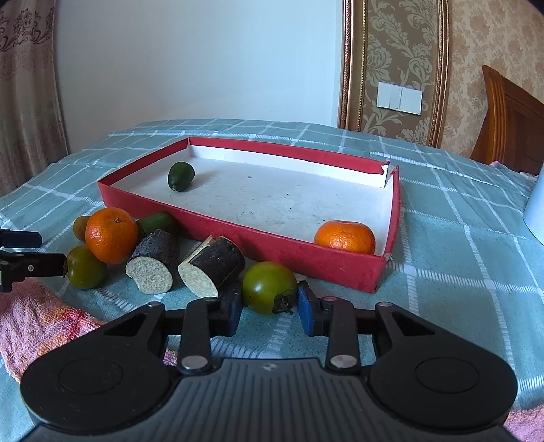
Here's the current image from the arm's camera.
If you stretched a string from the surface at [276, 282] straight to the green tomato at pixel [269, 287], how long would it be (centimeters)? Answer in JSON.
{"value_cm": 0.4}
